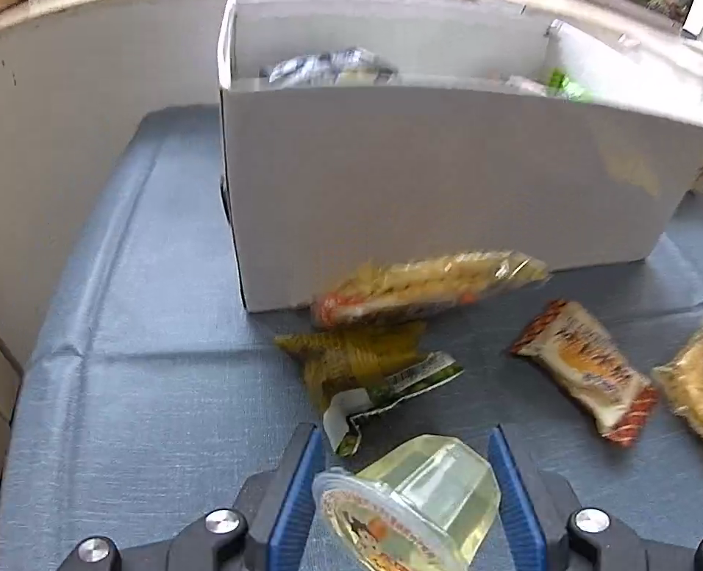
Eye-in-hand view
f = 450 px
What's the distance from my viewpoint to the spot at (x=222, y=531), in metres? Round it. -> 0.07 metres
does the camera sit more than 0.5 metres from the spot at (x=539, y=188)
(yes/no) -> no
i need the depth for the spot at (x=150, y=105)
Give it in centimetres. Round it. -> 41 centimetres
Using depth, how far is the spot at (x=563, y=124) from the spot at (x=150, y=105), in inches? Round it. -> 15 inches
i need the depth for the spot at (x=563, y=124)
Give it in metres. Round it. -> 0.18 metres
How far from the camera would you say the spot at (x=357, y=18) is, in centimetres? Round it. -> 31 centimetres
